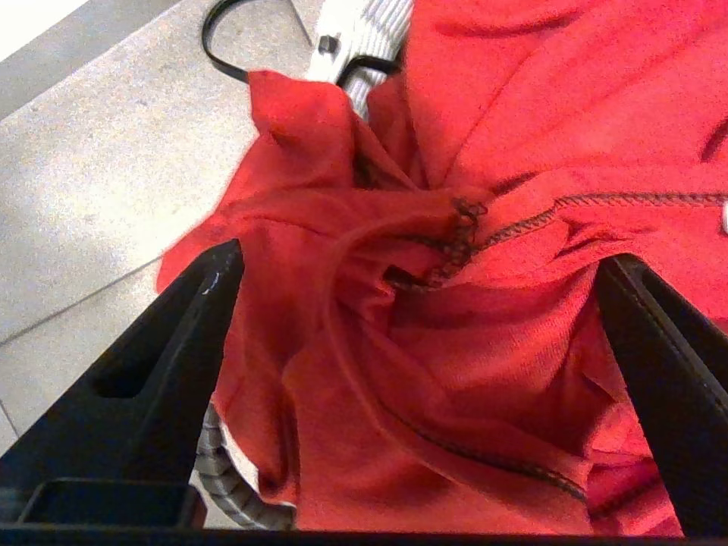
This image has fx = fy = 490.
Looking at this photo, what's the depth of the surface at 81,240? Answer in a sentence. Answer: The camera is 66.0 centimeters from the surface at 81,240.
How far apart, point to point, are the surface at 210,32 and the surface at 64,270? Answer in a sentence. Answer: It's about 36.9 centimeters.
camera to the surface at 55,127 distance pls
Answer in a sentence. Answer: The camera is 66.0 centimeters from the surface at 55,127.
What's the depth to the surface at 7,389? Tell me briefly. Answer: 68.1 centimeters.
